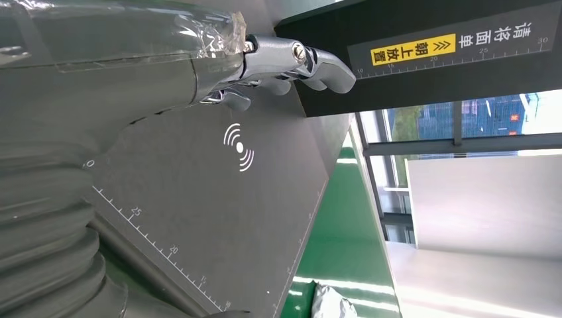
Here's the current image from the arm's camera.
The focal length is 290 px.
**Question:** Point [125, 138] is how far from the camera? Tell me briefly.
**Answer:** Its depth is about 20.9 cm.

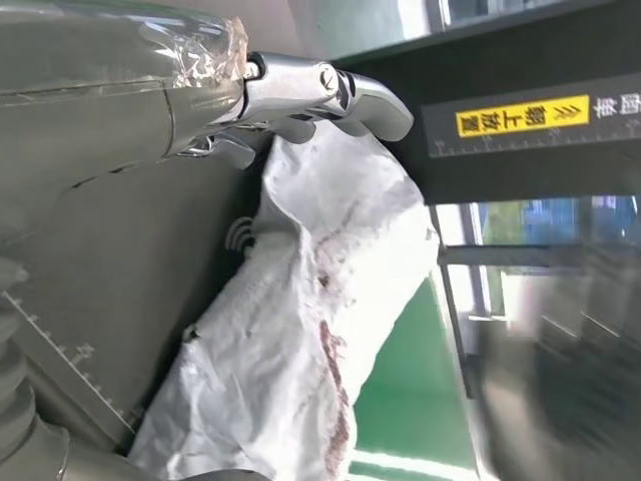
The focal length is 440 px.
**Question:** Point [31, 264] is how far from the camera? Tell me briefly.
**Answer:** Its depth is about 18.4 cm.

